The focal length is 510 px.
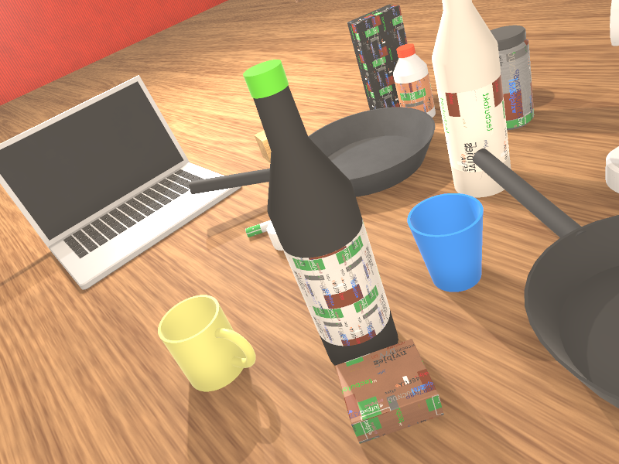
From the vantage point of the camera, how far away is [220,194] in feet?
2.98

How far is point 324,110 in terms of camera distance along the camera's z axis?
1114mm

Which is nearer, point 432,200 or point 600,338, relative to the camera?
point 600,338

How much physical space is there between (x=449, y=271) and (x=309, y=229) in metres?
0.20

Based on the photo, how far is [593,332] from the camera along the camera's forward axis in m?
0.46

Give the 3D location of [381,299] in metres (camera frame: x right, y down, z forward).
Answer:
(0.068, 0.064, 0.483)

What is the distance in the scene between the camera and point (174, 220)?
0.88 m

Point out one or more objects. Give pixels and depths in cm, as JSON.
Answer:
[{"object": "mug", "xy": [208, 346], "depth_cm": 52.0}, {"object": "bottle", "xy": [413, 81], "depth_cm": 87.9}, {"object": "box", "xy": [378, 52], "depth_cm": 92.0}, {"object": "pan", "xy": [358, 151], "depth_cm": 89.6}]

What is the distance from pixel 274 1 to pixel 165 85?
1.01m

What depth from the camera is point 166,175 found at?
1059 millimetres

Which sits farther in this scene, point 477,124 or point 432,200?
point 477,124

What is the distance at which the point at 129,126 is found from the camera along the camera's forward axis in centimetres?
101.1

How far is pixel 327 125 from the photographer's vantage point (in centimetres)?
92.6

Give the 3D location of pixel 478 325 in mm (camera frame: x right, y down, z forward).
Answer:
(168, 93, 510)

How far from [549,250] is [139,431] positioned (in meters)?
0.45

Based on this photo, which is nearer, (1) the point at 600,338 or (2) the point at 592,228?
(1) the point at 600,338

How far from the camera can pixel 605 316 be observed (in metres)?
0.47

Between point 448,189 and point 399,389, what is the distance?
1.181 ft
